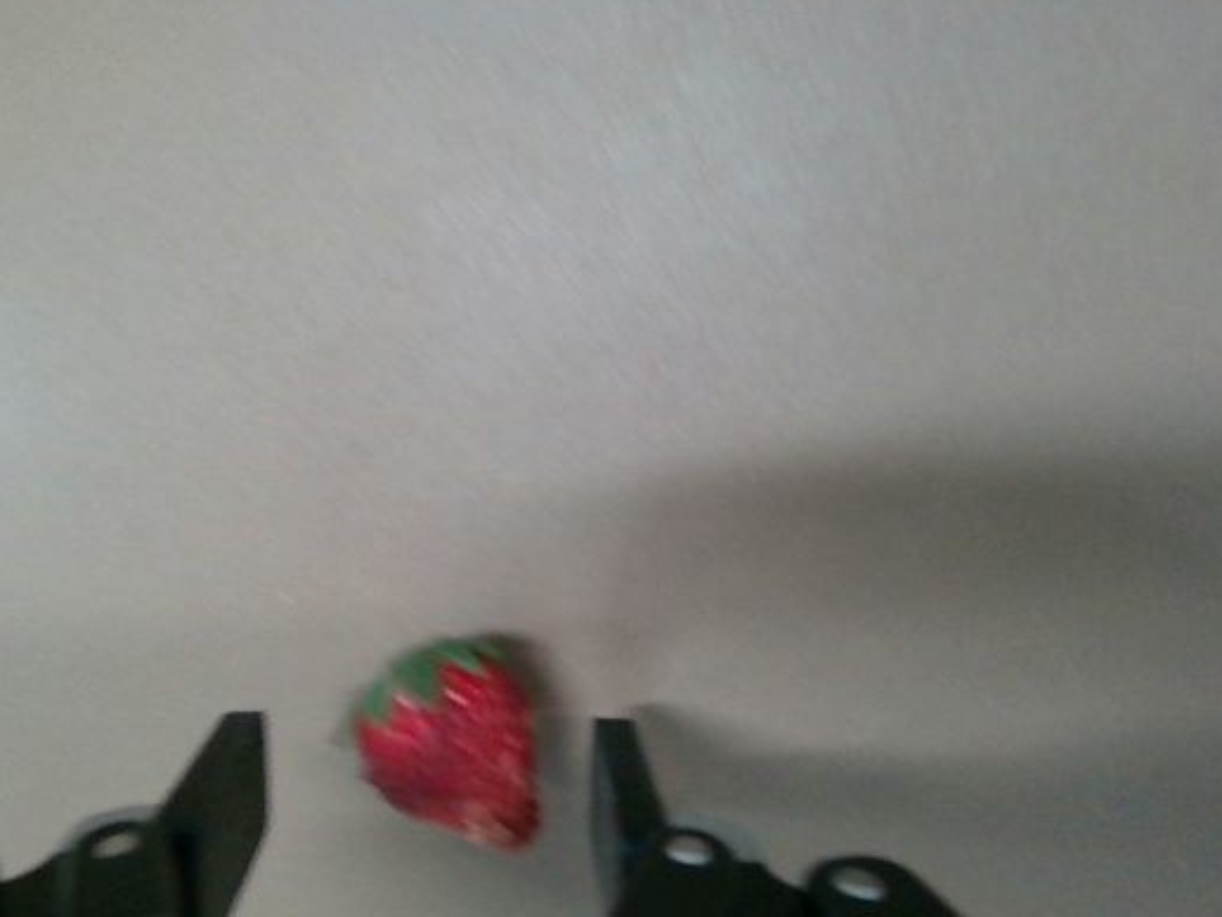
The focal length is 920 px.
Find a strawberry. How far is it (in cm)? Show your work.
Position in the image: (443, 733)
Edge pixels: (433, 642), (448, 828)
Apparent size = √((448 - 433)² + (828 - 642)²) = 187 px
Physical size ≈ 3.4 cm
Distance = focal length · physical size / apparent size = 920 · 3.4 / 187 = 16.7 cm
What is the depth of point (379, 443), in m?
0.18
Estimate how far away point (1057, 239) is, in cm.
13.8
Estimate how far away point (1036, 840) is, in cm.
14.7
